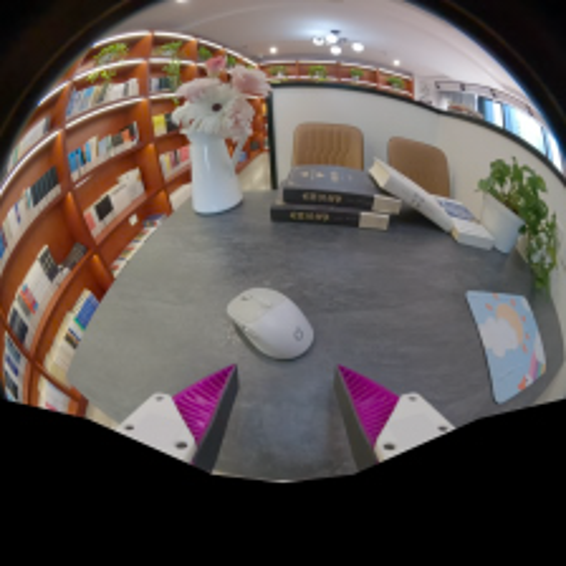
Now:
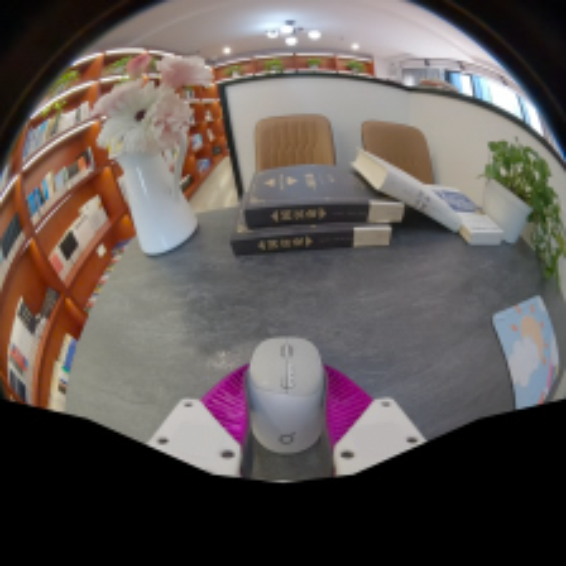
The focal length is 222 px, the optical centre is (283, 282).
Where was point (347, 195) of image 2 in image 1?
[359, 189]
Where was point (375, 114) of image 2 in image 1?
[404, 132]
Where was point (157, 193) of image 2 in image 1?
[217, 167]
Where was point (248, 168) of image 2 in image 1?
[285, 163]
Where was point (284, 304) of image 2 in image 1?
[303, 252]
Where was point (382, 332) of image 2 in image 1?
[369, 277]
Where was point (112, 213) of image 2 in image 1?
[149, 187]
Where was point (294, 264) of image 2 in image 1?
[314, 230]
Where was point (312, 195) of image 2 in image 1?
[333, 186]
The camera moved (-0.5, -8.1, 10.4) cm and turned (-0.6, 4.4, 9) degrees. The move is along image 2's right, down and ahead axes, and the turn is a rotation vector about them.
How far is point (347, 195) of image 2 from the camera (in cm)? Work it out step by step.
Match in image 1: (359, 189)
Lens distortion: too large to triangulate
Depth by eye ≈ 29.7 cm
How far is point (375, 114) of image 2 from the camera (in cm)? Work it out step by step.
Match in image 1: (404, 132)
Lens distortion: too large to triangulate
Depth by eye ≈ 93.0 cm
